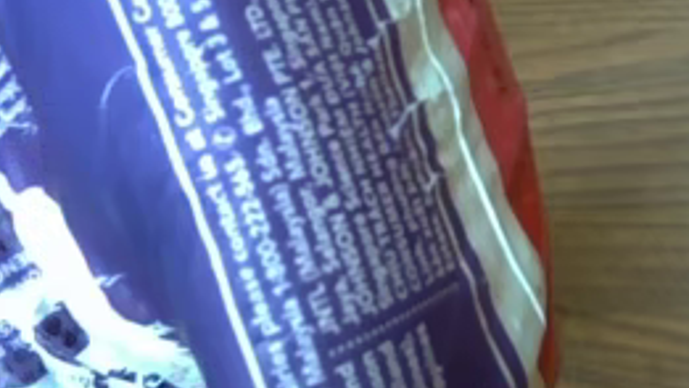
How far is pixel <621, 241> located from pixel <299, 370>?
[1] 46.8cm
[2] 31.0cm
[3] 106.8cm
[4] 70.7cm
2
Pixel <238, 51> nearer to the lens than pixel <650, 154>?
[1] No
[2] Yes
2
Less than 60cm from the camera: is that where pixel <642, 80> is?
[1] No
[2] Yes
2
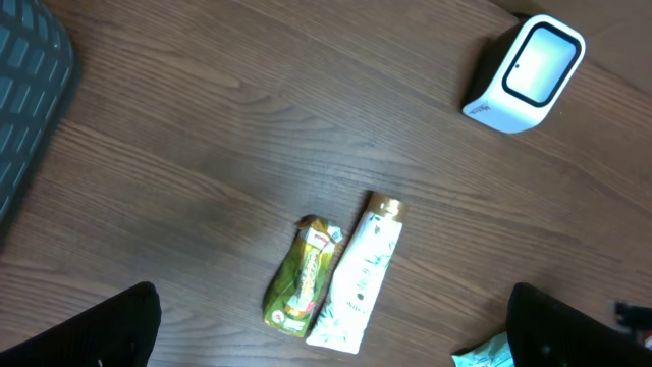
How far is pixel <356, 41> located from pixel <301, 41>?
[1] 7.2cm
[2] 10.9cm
1
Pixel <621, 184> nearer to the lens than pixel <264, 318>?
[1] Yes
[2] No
2
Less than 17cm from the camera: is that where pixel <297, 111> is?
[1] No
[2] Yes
1
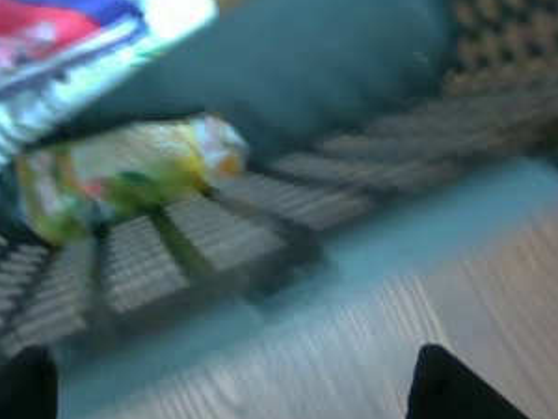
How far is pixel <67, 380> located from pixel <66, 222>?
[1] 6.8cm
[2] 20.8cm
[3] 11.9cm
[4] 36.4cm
2
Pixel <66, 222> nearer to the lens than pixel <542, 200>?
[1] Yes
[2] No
2
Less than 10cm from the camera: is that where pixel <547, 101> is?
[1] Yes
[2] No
2
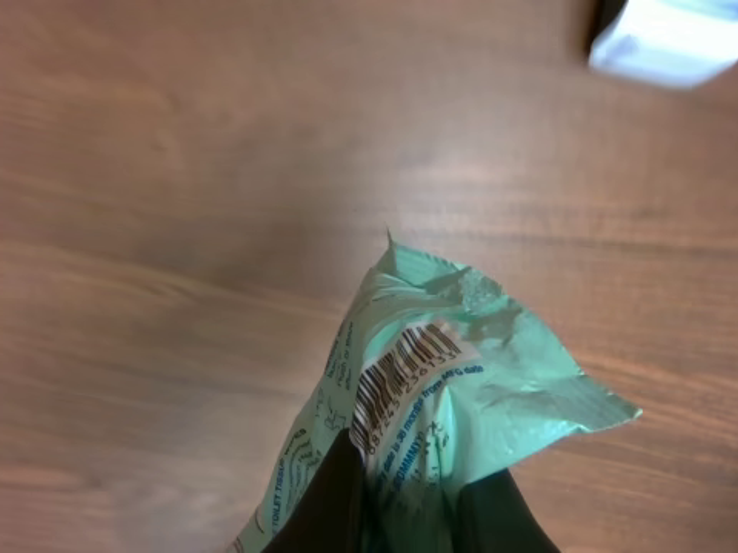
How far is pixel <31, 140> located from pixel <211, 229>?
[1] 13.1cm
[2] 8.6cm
1
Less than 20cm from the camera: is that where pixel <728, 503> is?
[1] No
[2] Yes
1
